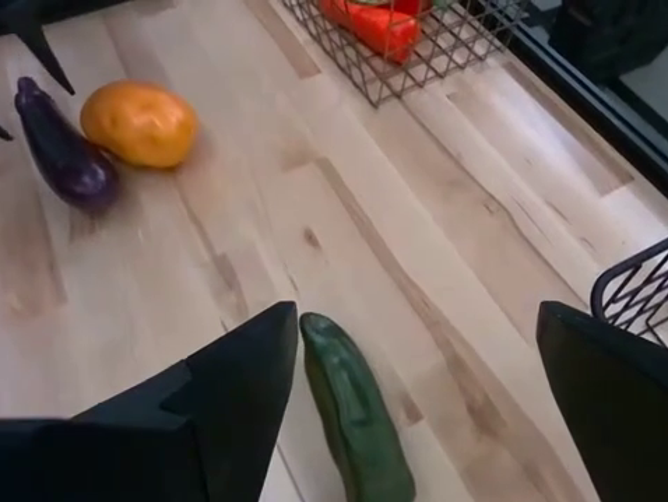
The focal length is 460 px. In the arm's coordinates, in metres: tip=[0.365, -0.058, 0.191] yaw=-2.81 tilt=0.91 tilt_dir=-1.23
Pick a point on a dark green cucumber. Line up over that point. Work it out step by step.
Dark green cucumber: pixel (354, 411)
Going straight down, the gripper lands at: (405, 449)
Error right in the image ≈ -0.029 m
Error up in the image ≈ 0.014 m
Image right, in the arm's axes = (cos(yaw), sin(yaw)) = (cos(-2.81), sin(-2.81)) = (-0.946, -0.326)
Image up, in the arm's axes = (-sin(yaw), cos(yaw)) = (0.326, -0.946)
Move = error right · image right + error up · image up = -0.029 · (-0.946, -0.326) + 0.014 · (0.326, -0.946) = (0.032, -0.004) m
Goal = tip + move = (0.365, -0.058) + (0.032, -0.004) = (0.397, -0.062) m
Length of the move = √(0.032² + (-0.004)²) = 0.032 m
Lined up before moving (within 0.02 m)? 0.032 ≥ 0.02, so no
